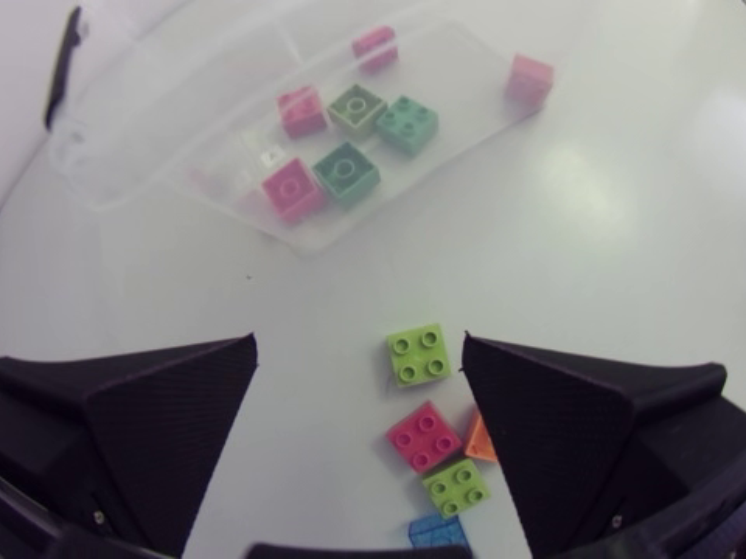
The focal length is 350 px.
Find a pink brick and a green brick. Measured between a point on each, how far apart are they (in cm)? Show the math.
Pink brick: pixel (423, 437), depth ~ 17.6 cm
Green brick: pixel (420, 359), depth ~ 18.9 cm
Offset in the image plane ~ 4.4 cm
Depth offset = 18.9 - 17.6 = 1.3 cm
Straight-line distance = sqrt(offset in the image plane**2 + depth offset**2) = sqrt(4.4**2 + 1.3**2) = 4.6 cm
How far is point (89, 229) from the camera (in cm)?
29.4
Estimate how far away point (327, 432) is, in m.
0.203
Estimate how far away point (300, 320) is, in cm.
22.6
